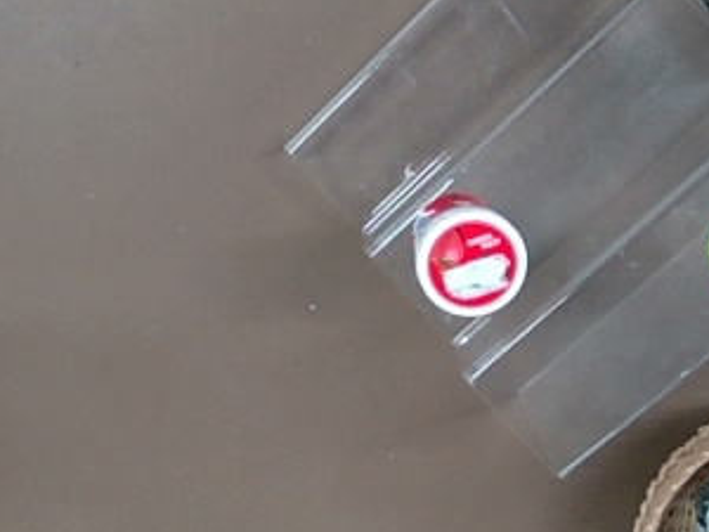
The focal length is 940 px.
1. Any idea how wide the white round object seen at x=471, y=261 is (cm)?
4.9 cm
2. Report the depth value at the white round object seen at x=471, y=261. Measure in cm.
42.3 cm
